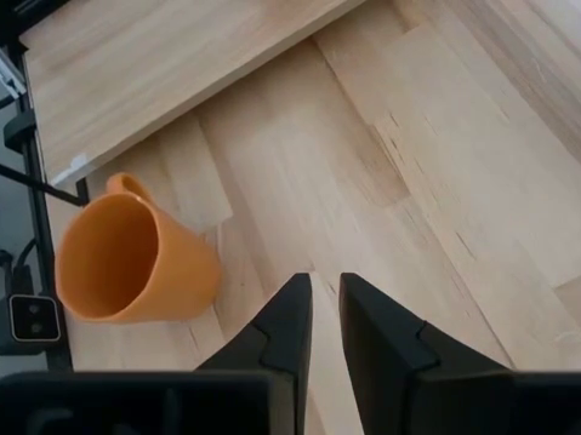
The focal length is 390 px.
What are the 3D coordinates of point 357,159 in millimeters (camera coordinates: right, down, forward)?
(56, -49, 329)

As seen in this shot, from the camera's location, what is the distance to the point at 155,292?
248 millimetres

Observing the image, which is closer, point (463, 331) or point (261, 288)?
point (463, 331)

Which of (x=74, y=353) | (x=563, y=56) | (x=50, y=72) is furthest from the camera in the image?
(x=50, y=72)

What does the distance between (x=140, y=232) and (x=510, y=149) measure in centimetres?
29.0

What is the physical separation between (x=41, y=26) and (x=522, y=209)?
1.998 feet

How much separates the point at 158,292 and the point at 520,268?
24.3cm

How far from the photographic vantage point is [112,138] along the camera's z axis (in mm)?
364

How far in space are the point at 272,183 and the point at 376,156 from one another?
9.2 cm

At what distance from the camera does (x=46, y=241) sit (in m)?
0.412

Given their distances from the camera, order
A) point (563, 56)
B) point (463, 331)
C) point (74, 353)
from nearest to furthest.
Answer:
point (463, 331), point (563, 56), point (74, 353)

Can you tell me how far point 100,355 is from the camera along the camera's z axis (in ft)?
1.135

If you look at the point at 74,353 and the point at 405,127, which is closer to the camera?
the point at 405,127

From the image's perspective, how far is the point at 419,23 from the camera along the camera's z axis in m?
0.352

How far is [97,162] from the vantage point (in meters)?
0.369

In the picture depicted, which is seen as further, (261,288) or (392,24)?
(392,24)

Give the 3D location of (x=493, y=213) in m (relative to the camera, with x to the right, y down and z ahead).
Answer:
(0.147, -0.003, 0.283)

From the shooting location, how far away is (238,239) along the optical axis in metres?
0.339

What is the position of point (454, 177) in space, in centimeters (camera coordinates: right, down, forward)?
(12.6, -3.1, 30.0)

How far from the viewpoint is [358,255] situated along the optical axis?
0.303 metres

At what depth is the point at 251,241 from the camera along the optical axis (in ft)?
1.099

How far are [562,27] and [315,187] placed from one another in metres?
0.235

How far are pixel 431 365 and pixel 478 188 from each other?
26.4 cm
